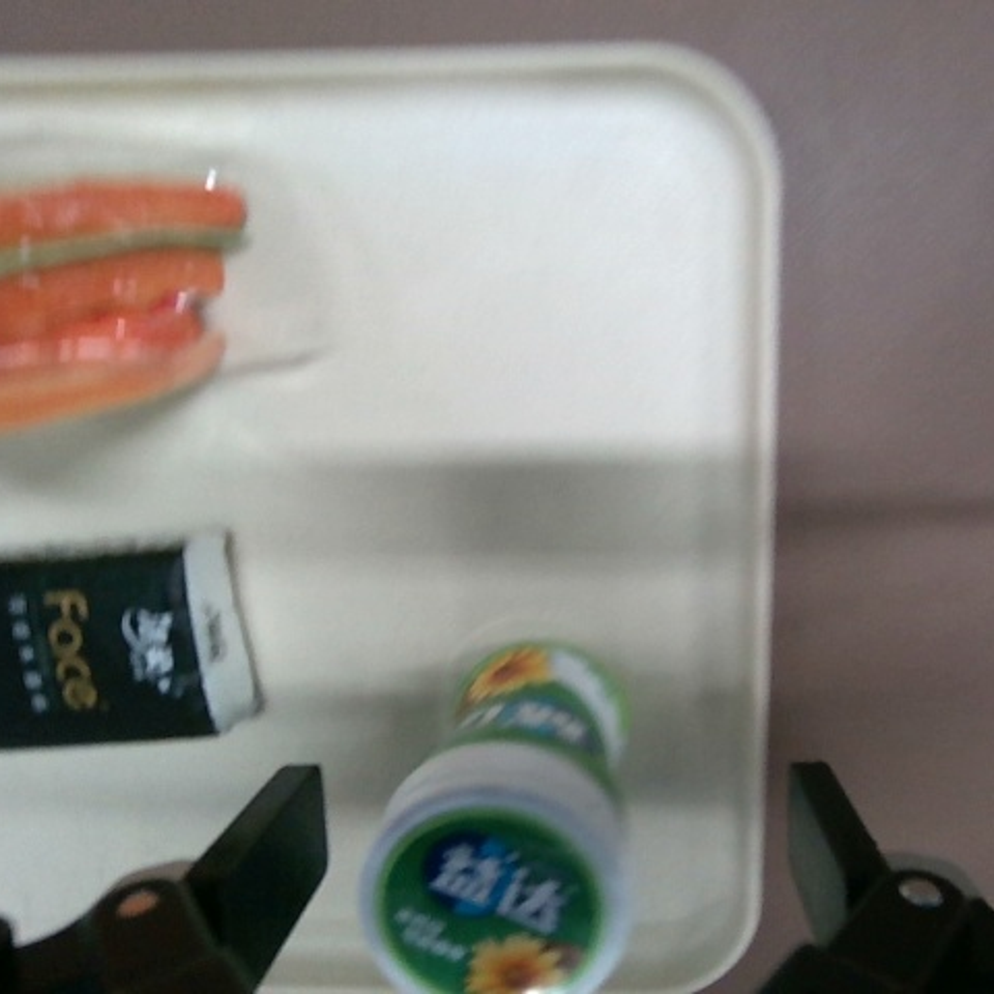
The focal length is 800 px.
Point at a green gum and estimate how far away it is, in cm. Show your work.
Position in the image: (504, 829)
Edges: (384, 816), (622, 816)
Span in pixels = 622 - 384 = 238 px
Actual span ≈ 4.6 cm
Depth = focal length · actual span / span in pixels = 800 · 4.6 / 238 = 15.5 cm
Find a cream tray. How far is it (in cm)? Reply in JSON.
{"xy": [564, 313], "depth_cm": 21.4}
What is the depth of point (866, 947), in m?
0.086
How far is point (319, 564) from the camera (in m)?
0.229
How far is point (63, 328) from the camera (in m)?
0.172
